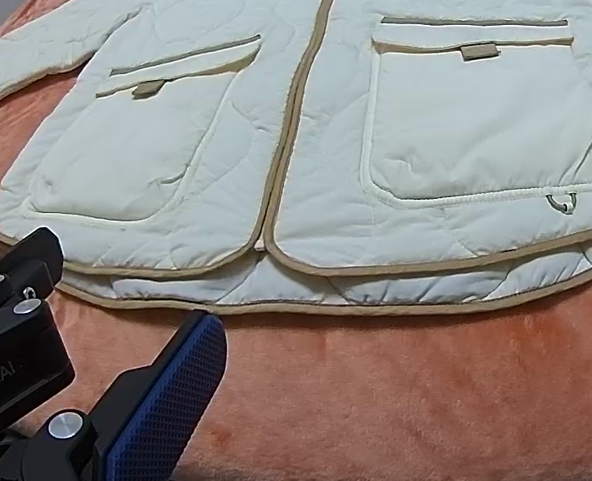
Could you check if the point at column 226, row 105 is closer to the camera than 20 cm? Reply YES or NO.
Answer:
NO
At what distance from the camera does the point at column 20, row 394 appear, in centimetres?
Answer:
approximately 10.4 cm
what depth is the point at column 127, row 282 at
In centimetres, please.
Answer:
approximately 30.6 cm
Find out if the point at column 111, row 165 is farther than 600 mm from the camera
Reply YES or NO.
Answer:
NO
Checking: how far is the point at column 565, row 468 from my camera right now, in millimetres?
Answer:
approximately 200 mm
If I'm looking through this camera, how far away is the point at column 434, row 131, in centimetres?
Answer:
approximately 30.7 cm
